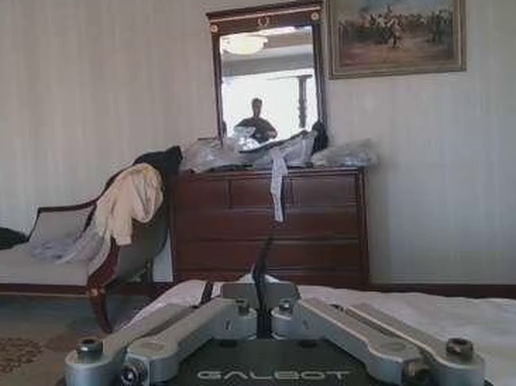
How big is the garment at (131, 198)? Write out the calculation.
Actual size ≈ 47.1 cm
Edges: (104, 235), (154, 169)
Size in the image = √((154 − 104)² + (235 − 169)²) = 83 px
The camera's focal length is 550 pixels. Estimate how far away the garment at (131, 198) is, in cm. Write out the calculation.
Distance from the camera = focal length × actual size / size in the image = 550 × 47.1 / 83 = 312.1 cm
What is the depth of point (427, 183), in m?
3.415
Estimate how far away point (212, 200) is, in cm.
328.0
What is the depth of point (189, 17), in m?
3.750
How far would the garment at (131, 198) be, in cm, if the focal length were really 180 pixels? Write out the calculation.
Distance from the camera = focal length × actual size / size in the image = 180 × 47.1 / 83 = 102.1 cm
